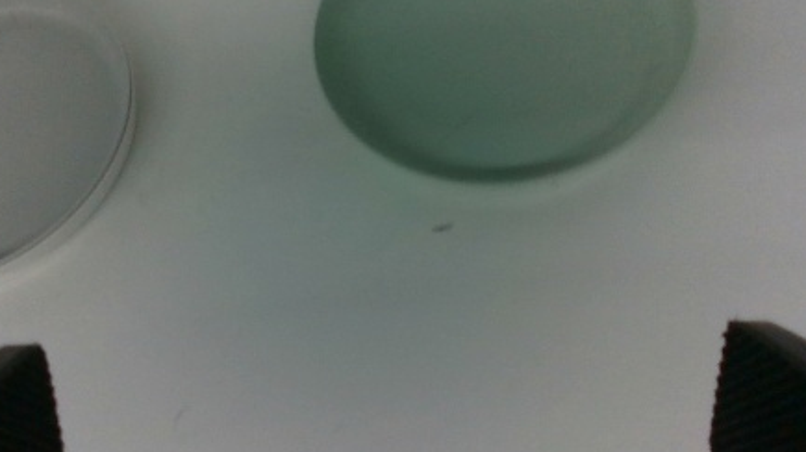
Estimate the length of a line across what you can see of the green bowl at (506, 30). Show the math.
True size: about 19.0 cm
Edge pixels: (314, 32), (695, 32)
Apparent size = 695 - 314 = 381 px
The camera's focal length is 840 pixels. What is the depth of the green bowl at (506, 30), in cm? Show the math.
Distance = focal length * true size / apparent size = 840 * 19.0 / 381 = 41.9 cm
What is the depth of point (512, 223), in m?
0.390
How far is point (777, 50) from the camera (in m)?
0.399
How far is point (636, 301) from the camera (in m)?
0.362
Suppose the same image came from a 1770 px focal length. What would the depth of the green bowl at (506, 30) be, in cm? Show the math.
Distance = focal length * true size / apparent size = 1770 * 19.0 / 381 = 88.3 cm
